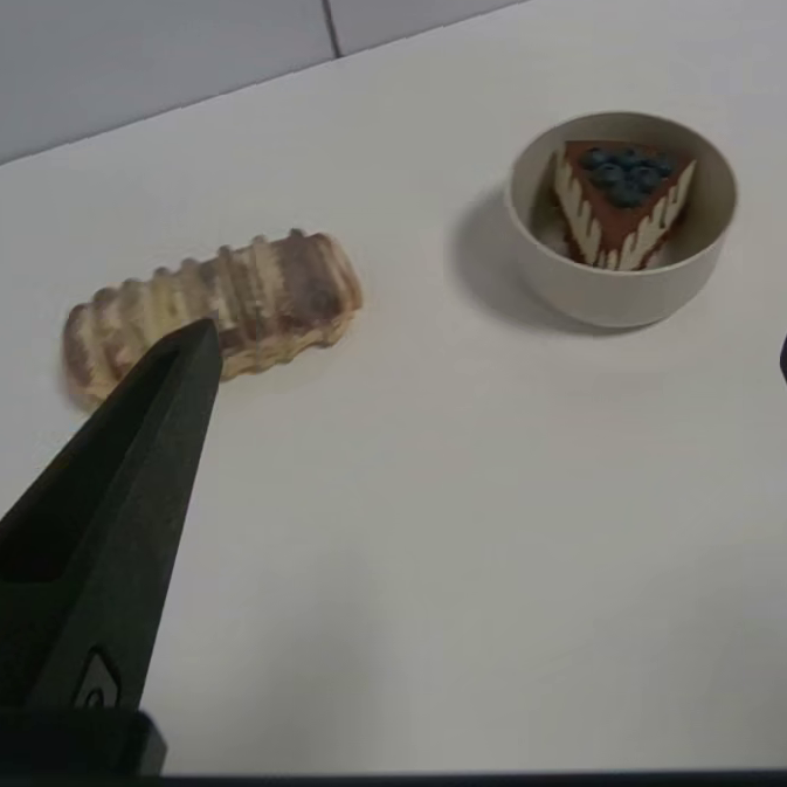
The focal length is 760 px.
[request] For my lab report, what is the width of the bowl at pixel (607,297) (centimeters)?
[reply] Around 11.6 centimeters, I'd say.
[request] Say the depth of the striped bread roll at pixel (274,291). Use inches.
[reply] I'd estimate 15.3 inches.
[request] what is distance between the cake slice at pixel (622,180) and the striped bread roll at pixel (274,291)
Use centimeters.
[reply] Close to 18.6 centimeters.
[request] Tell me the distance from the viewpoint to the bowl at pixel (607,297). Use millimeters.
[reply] Roughly 363 millimeters from the viewpoint.
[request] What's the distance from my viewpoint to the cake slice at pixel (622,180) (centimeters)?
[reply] The cake slice at pixel (622,180) sits about 38.1 centimeters away.
